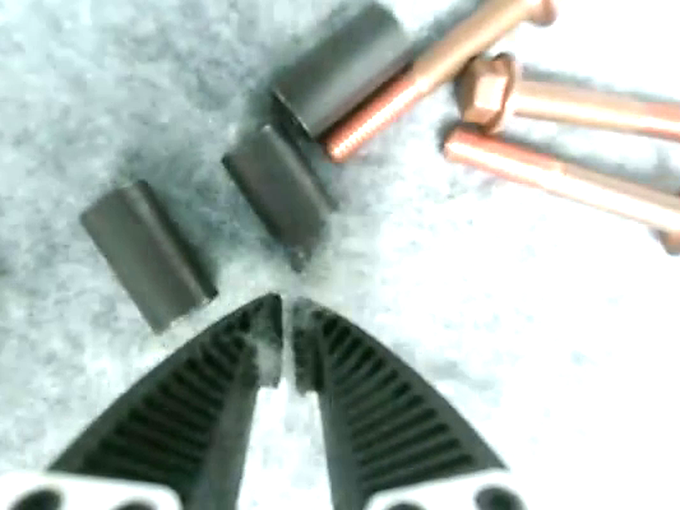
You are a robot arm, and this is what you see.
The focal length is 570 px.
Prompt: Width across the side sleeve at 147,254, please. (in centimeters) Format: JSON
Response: {"estimate_cm": 2}

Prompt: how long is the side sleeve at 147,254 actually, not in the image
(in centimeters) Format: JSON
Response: {"estimate_cm": 3}

